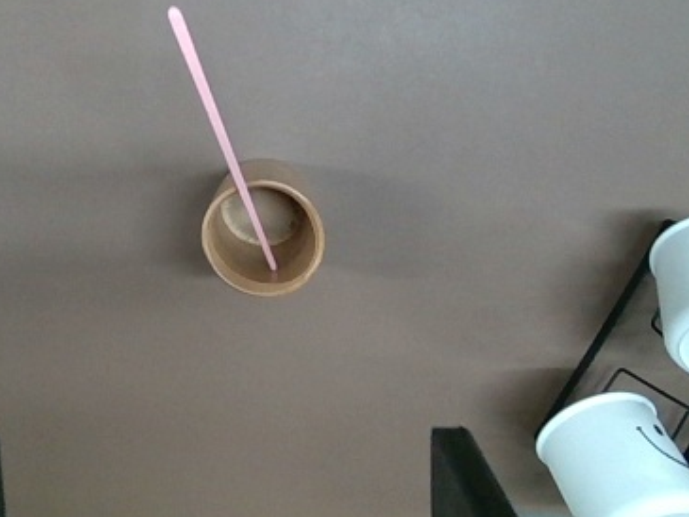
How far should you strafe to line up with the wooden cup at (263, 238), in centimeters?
1.2 centimeters right

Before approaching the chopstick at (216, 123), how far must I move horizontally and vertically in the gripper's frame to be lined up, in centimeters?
2.7 centimeters left; 5.1 centimeters up

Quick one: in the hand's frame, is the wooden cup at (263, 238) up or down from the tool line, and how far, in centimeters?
3.9 centimeters down

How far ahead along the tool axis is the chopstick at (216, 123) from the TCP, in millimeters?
Approx. 443 millimeters

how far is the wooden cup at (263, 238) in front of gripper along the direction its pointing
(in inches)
Approx. 16.3 inches

